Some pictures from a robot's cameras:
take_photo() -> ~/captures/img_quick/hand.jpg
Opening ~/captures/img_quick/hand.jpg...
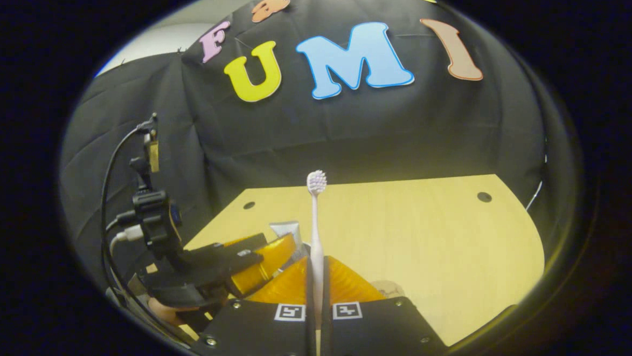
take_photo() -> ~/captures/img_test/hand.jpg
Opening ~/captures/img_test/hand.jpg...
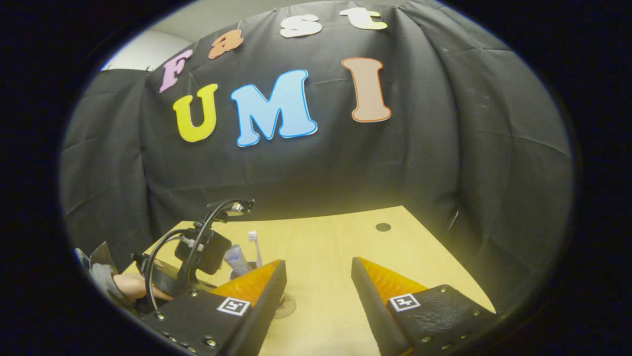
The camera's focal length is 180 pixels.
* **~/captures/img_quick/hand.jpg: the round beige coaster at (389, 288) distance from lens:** 22 cm
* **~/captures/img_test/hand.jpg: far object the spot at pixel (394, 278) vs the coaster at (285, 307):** the coaster at (285, 307)
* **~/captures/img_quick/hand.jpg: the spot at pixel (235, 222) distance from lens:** 56 cm
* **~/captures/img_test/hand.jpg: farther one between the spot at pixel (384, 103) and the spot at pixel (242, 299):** the spot at pixel (384, 103)
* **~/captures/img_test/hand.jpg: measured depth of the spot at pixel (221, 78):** 62 cm
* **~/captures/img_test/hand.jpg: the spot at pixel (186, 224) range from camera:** 70 cm
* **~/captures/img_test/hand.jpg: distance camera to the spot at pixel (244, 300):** 7 cm
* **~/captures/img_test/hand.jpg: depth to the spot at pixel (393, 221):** 56 cm
